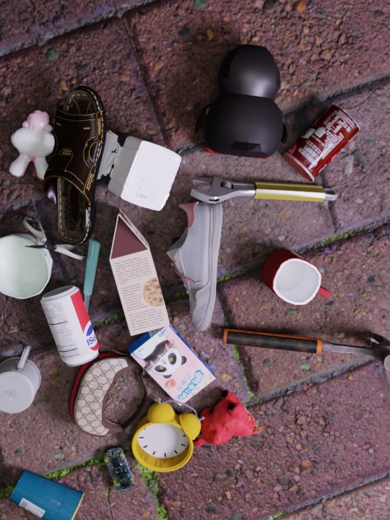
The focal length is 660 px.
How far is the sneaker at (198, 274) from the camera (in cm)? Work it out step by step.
Edge pixels: (205, 202), (194, 328)
Actual size parallel to the image plane ≈ 22.3 cm
Size in pixels = √((205 - 194)² + (328 - 202)²) = 126 px
Distance = focal length × actual size / size in pixels = 660 × 22.3 / 126 = 116.8 cm
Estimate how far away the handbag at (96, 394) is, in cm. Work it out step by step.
Edge pixels: (105, 351), (105, 435)
Actual size parallel to the image plane ≈ 15.5 cm
Size in pixels = 435 - 351 = 84 px
Distance = focal length × actual size / size in pixels = 660 × 15.5 / 84 = 121.8 cm
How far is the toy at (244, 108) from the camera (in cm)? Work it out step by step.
Edge pixels: (244, 44), (245, 157)
Actual size parallel to the image plane ≈ 18.7 cm
Size in pixels = √((245 - 244)² + (157 - 44)²) = 113 px
Distance = focal length × actual size / size in pixels = 660 × 18.7 / 113 = 109.2 cm
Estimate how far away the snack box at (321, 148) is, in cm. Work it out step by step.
Edge pixels: (349, 115), (296, 170)
Actual size parallel to the image plane ≈ 13.4 cm
Size in pixels = √((349 - 296)² + (170 - 115)²) = 76 px
Distance = focal length × actual size / size in pixels = 660 × 13.4 / 76 = 116.4 cm
